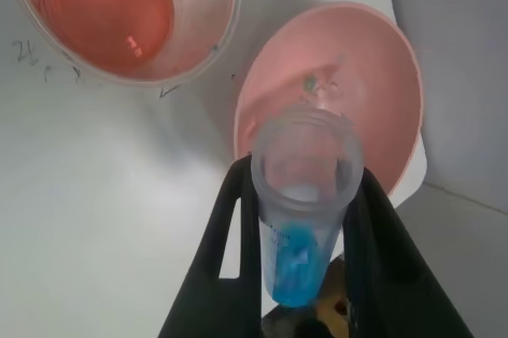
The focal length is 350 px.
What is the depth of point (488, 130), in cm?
30.3
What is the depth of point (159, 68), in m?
0.23
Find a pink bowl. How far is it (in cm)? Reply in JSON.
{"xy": [340, 43], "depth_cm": 24.7}
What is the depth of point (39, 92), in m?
0.21
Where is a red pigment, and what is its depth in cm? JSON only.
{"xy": [111, 22], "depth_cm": 20.9}
